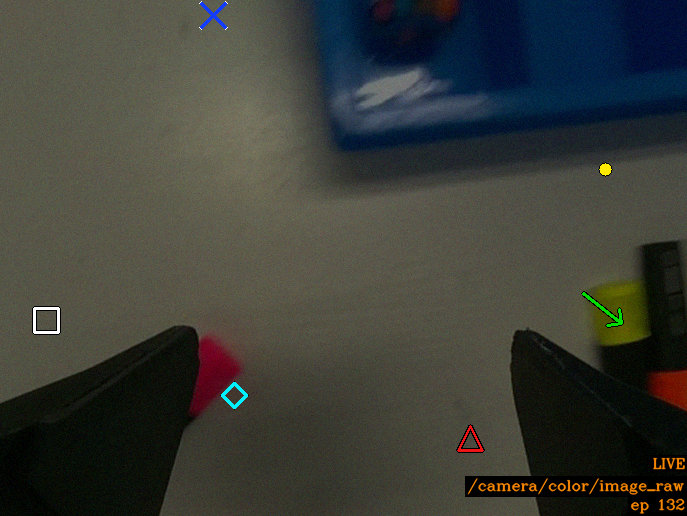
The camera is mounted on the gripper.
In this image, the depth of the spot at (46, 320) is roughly 11 inches.
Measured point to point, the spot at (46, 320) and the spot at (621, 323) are 12 inches apart.
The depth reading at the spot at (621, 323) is 12 inches.
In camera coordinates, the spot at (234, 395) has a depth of 12 inches.
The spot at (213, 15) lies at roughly 11 inches from the camera.
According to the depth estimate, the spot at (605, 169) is 12 inches from the camera.
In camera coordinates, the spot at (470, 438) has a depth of 12 inches.
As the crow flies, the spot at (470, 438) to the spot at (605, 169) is 7 inches.
